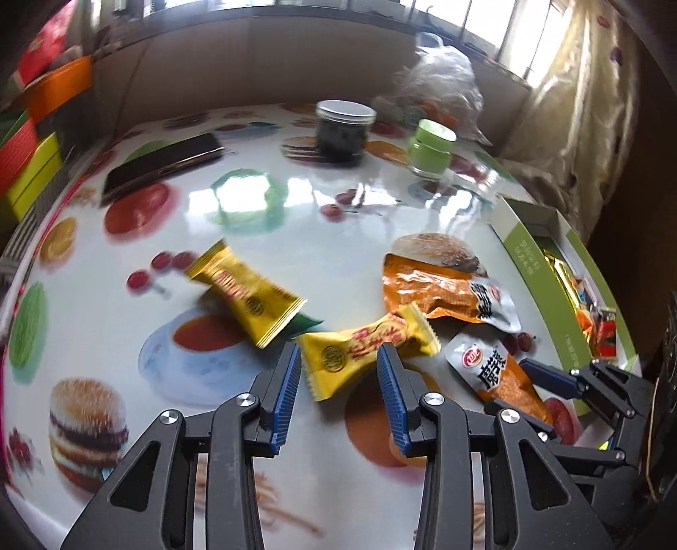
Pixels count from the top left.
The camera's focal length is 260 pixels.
(1) please estimate depth for the plastic bag at (x=440, y=81)
Solution: Maybe 32.6 centimetres.
(2) Find the depth of the black phone at (x=165, y=165).
Solution: Maybe 22.9 centimetres.
(3) What distance separates the green-lidded jar at (x=432, y=148) from the camera?
Solution: It's 26.3 centimetres away.
(4) Depth of the dark jar at (x=345, y=131) from the viewer?
Solution: Approximately 26.5 centimetres.
(5) How far from the camera would you say the yellow snack bar at (x=364, y=347) is?
Solution: About 13.6 centimetres.
(6) How far into the scene is the spot at pixel (x=286, y=244), counting from the camera?
Solution: Around 19.6 centimetres.
(7) What's the as-the-crow-flies distance from the yellow snack bar at (x=364, y=347) to the black phone at (x=165, y=165)?
Solution: I'd say 28.7 centimetres.
